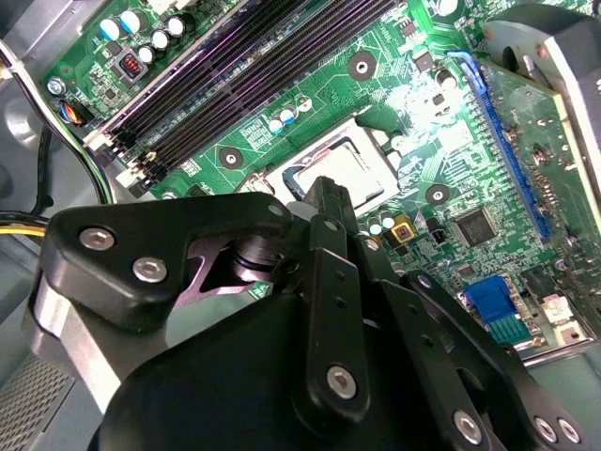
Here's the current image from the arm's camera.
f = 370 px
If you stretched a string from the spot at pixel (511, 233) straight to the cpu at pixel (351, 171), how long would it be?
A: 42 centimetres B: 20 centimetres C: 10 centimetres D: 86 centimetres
C

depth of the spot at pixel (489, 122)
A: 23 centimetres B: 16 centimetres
B

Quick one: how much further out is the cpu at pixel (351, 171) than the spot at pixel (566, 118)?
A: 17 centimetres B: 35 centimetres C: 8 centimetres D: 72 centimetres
C

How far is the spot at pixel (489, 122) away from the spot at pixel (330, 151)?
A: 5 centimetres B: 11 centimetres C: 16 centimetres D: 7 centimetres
D

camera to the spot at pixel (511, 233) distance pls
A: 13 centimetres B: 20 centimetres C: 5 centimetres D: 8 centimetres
B

